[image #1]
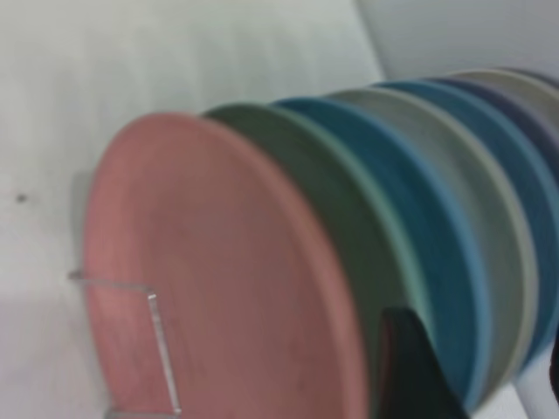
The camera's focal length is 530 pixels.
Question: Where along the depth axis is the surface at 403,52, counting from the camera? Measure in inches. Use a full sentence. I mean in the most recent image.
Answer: The scene depth at the surface at 403,52 is 19.3 inches.

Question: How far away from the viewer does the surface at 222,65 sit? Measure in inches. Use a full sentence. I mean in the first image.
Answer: The distance from the camera to the surface at 222,65 is 15.8 inches.

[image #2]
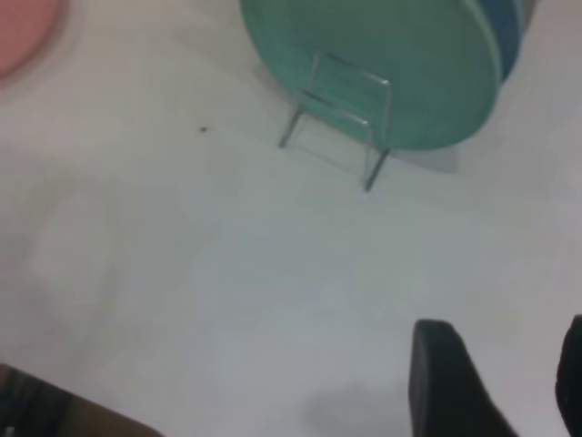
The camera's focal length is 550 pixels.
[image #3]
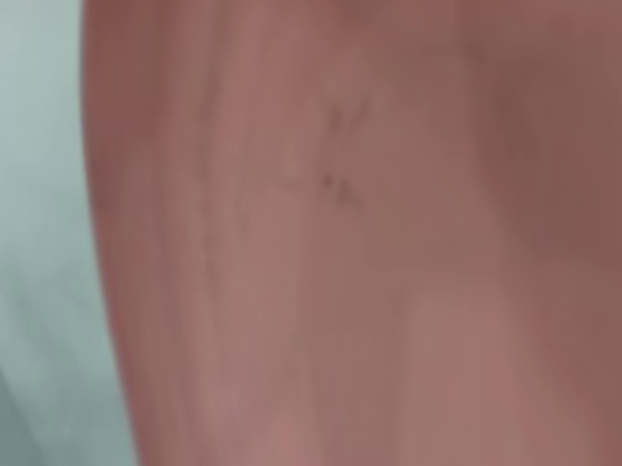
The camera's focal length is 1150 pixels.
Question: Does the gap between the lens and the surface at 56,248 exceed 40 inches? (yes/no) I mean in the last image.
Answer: no

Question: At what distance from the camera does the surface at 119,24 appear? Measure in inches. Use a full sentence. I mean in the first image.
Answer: The z-distance from the camera to the surface at 119,24 is 14.1 inches.

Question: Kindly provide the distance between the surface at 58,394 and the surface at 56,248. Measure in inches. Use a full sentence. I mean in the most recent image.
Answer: The distance from the surface at 58,394 to the surface at 56,248 is 2.5 inches.

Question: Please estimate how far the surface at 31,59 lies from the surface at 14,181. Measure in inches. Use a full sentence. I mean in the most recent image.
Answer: The estimated distance from the surface at 14,181 to the surface at 31,59 is 2.1 inches.

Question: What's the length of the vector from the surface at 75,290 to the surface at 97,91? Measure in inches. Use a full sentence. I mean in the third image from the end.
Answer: From the surface at 75,290 to the surface at 97,91 it is 5.0 inches.

